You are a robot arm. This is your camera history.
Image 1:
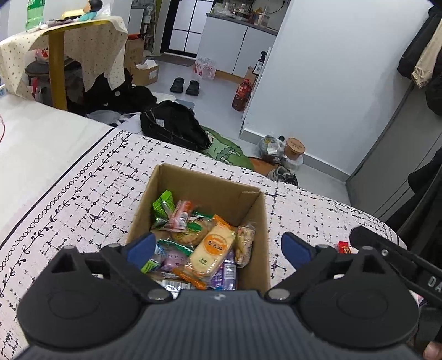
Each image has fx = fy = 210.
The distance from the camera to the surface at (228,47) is 2.007 m.
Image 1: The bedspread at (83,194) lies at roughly 0.313 m from the camera.
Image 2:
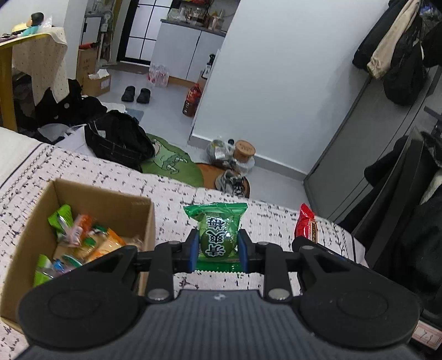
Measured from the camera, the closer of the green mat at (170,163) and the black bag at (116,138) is the black bag.
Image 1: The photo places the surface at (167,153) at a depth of 0.435 m.
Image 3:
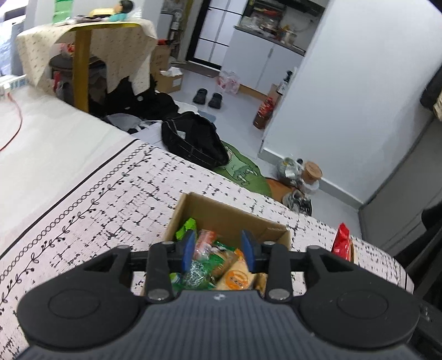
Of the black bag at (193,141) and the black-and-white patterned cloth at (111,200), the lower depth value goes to the black-and-white patterned cloth.
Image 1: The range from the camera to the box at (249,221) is 0.302 m.
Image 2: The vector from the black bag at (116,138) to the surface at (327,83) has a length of 1.266 m.
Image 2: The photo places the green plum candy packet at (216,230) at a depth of 0.141 m.
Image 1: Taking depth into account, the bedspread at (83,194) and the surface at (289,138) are 1.239 m apart.
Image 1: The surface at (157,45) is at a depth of 2.457 m.
